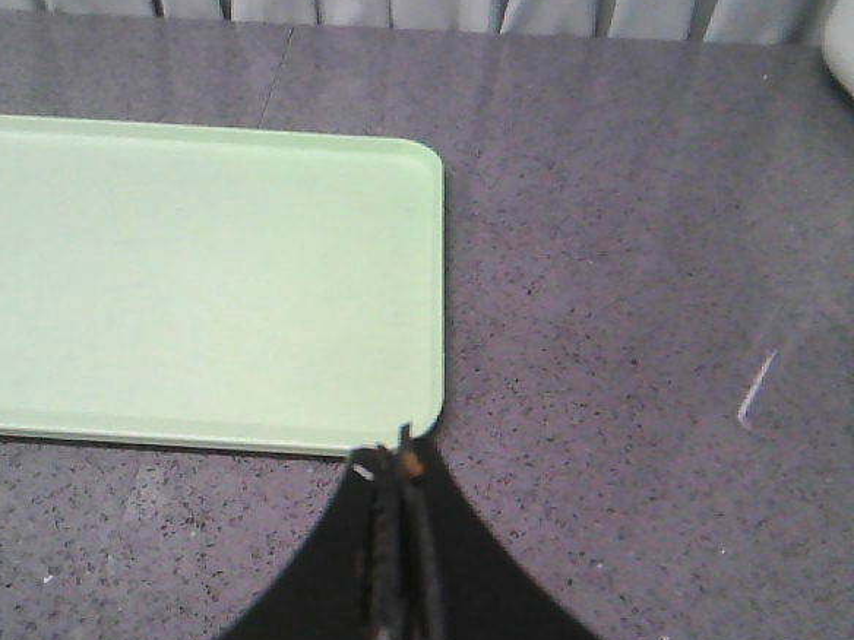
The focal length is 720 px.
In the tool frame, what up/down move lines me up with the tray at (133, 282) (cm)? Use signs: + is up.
-5.9

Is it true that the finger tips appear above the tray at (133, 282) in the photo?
no

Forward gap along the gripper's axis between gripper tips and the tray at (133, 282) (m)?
0.279

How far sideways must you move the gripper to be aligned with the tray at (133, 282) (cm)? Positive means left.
14.2

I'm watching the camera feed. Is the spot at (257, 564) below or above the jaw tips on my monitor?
below

